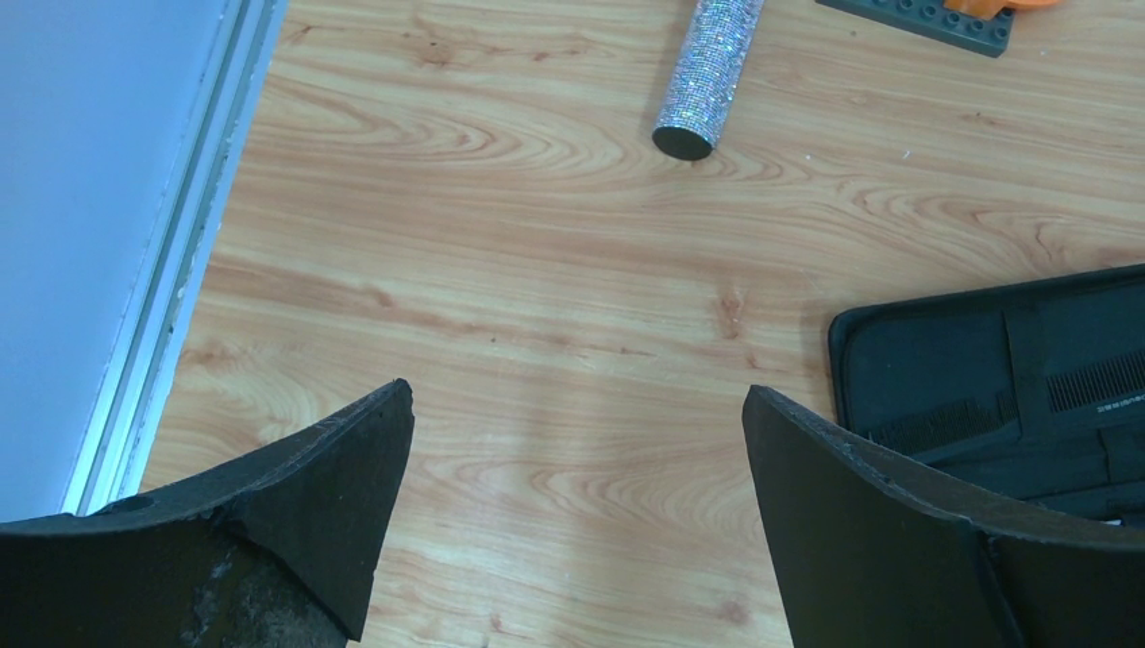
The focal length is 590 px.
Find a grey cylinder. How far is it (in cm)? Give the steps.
Position in the image: (717, 41)
Edge pixels: (676, 64), (737, 85)
Apparent span = √((737 - 676)² + (85 - 64)²) = 65 px
Physical span ≈ 3.8 cm
Depth = focal length · physical span / apparent span = 590 · 3.8 / 65 = 34.5 cm
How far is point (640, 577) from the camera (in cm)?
32.4
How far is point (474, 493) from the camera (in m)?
0.332
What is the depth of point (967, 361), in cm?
32.8
